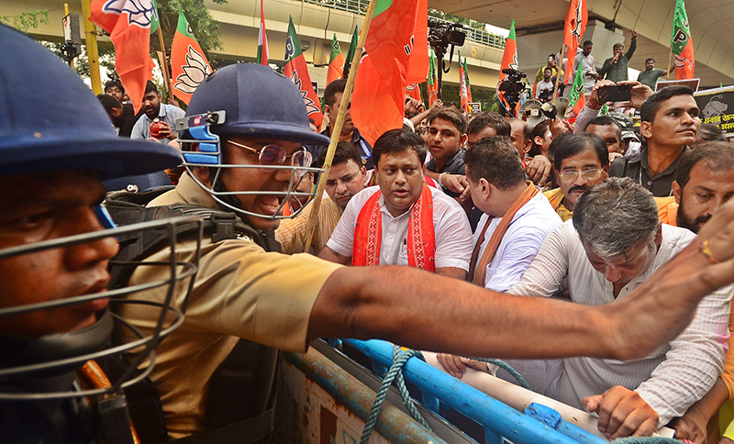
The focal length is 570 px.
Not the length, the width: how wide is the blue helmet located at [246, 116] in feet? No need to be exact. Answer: From the image, the width of the blue helmet located at [246, 116] is estimated at 1 foot.
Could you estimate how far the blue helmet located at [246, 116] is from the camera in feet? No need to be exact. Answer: The blue helmet located at [246, 116] sits 4 feet from the camera.
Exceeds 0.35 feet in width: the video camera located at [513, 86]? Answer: Yes.
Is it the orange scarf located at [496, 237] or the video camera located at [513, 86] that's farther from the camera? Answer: Depth comparison of the orange scarf located at [496, 237] and the video camera located at [513, 86]: the farther is the video camera.
